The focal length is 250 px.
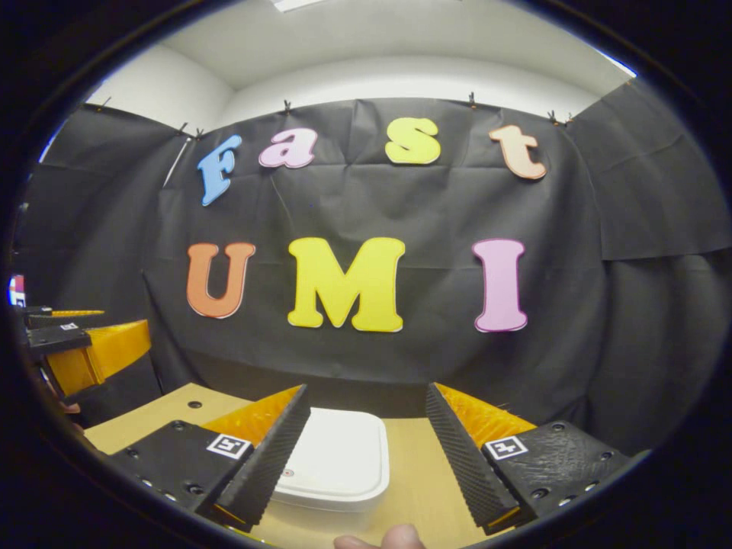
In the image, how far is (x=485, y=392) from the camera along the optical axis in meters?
0.635

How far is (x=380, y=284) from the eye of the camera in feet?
2.287

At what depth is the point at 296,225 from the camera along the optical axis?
0.751 meters

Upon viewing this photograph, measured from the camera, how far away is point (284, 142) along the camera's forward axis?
0.801m

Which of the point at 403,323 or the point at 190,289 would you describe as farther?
the point at 190,289

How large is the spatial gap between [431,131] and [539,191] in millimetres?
462

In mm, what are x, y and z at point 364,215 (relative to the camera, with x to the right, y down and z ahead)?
(-4, -209, 738)

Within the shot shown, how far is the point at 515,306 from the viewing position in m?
0.599

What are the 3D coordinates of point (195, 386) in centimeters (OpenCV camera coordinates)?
(-70.4, 50.7, 70.0)

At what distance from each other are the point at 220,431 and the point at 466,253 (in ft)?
2.328

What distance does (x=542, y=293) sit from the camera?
0.594m

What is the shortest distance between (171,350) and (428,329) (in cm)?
105.1

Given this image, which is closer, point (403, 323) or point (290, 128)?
point (403, 323)

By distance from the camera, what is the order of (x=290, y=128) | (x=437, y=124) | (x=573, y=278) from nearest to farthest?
(x=573, y=278)
(x=437, y=124)
(x=290, y=128)

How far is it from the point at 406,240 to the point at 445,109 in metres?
0.708

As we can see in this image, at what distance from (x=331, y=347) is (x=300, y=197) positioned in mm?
558

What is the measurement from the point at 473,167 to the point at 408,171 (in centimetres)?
22.6

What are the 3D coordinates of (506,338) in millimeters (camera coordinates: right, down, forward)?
(422, 214, 616)

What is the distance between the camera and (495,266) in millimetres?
629

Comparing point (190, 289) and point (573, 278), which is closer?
point (573, 278)

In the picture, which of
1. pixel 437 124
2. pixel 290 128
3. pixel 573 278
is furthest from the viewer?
pixel 290 128

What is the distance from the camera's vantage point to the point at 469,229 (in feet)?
2.212

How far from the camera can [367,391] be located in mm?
671
